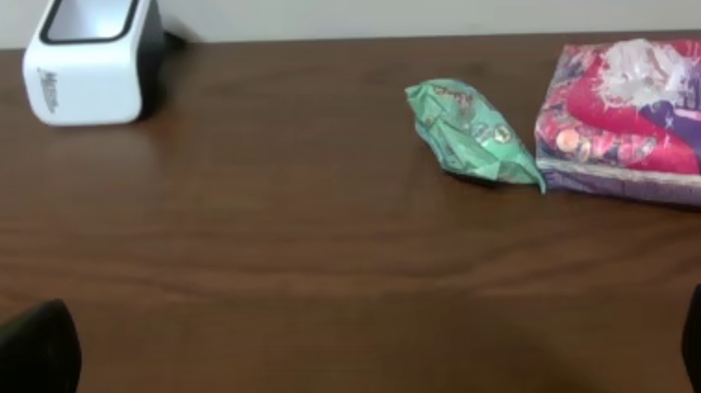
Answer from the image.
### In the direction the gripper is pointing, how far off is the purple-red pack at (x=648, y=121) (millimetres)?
258 mm

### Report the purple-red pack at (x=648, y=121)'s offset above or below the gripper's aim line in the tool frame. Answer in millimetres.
down by 74 mm

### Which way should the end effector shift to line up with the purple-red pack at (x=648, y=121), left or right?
right

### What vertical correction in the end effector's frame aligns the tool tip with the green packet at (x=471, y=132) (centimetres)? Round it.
down by 9 cm

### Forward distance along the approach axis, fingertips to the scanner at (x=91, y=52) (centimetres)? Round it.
36 cm

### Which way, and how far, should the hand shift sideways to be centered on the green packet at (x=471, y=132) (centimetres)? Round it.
right by 7 cm

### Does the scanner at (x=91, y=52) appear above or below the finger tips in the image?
above

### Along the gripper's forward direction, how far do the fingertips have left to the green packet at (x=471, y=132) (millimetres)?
286 mm

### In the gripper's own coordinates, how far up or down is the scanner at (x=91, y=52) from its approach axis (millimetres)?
down by 63 mm

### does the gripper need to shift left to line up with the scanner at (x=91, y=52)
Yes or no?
yes

